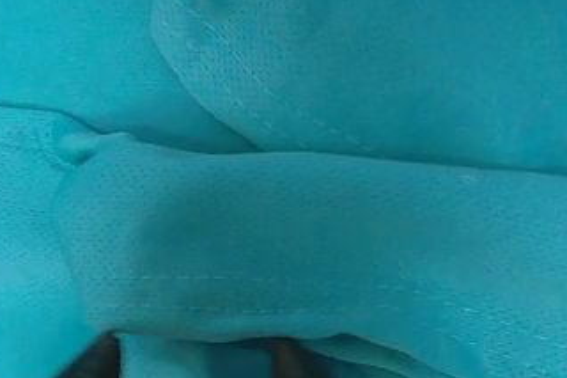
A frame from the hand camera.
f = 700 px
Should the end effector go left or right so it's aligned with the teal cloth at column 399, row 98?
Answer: right
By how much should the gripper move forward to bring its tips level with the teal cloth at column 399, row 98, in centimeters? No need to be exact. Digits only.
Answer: 3
